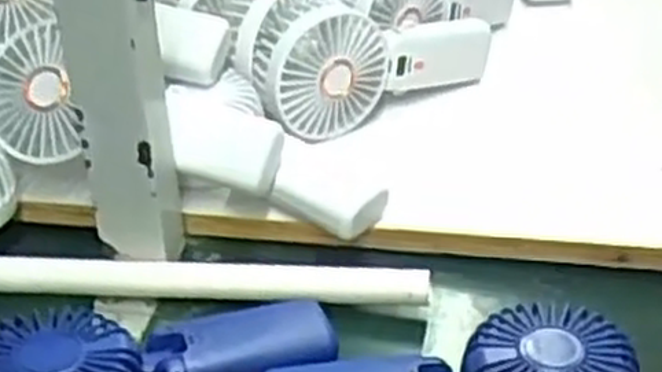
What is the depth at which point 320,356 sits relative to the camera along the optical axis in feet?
1.680

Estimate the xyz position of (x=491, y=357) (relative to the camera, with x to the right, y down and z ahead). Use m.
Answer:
(0.078, 0.083, 0.487)

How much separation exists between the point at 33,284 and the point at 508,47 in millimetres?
442

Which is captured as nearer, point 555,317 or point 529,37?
point 555,317

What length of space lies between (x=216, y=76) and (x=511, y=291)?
0.231 metres

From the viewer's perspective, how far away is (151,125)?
54.7 cm

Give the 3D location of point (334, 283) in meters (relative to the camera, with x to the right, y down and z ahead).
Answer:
(0.002, 0.054, 0.562)

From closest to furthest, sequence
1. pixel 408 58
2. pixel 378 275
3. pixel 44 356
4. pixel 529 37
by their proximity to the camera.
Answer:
pixel 44 356
pixel 378 275
pixel 408 58
pixel 529 37

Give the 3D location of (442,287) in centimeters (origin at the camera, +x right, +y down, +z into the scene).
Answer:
(6.7, 6.1, 60.4)

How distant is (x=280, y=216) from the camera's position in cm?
61.7

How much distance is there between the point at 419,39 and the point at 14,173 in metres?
0.279

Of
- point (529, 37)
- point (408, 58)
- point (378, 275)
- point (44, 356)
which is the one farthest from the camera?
point (529, 37)

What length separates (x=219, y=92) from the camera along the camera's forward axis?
64.0cm

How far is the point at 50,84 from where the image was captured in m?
0.604

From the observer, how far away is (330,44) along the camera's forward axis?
663 millimetres

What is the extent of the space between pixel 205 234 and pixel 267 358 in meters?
0.143

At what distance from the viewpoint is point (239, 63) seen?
26.27 inches

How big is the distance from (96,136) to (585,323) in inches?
10.68

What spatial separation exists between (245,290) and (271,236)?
0.059m

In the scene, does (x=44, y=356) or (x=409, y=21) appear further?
(x=409, y=21)

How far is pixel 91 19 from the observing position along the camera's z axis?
50.2 cm

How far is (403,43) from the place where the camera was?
69.3 centimetres

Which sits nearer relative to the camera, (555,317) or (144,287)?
(555,317)
